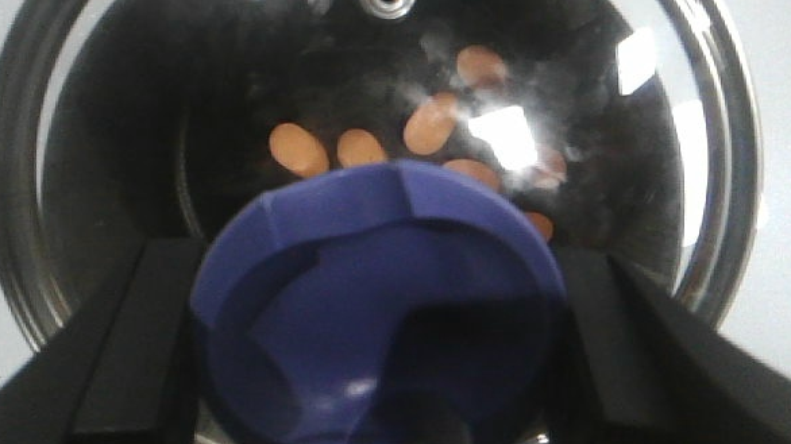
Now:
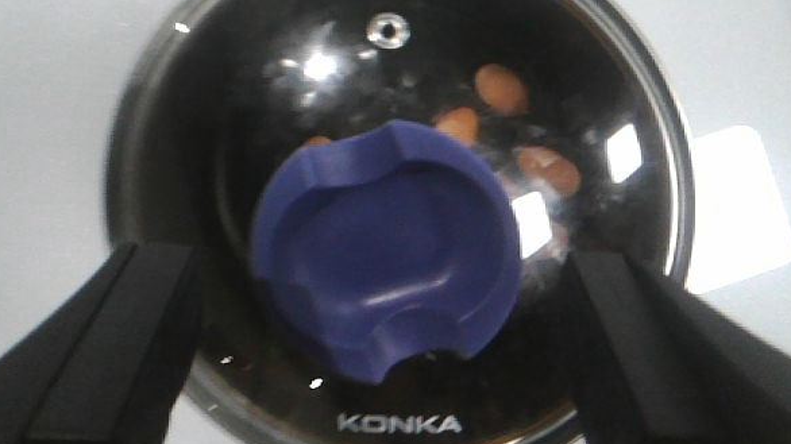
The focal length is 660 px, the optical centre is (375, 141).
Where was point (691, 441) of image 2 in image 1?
on the gripper
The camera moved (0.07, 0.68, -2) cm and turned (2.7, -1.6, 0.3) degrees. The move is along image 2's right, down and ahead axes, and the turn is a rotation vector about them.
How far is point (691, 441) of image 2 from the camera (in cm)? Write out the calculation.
Same point in image 1: it moves with the camera, so can't triangulate
Estimated depth ≈ 7.4 cm
